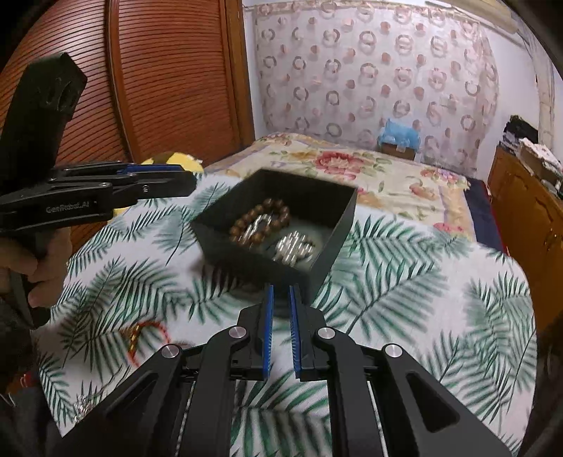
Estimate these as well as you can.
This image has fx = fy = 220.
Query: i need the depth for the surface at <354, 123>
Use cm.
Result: ~172.3 cm
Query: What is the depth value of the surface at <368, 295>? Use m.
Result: ~0.186 m
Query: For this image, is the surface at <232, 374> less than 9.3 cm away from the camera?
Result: yep
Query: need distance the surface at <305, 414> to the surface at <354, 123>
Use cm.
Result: ~210.2 cm
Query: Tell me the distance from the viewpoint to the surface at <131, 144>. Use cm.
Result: ~68.6 cm
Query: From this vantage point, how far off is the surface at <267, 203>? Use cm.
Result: ~27.9 cm
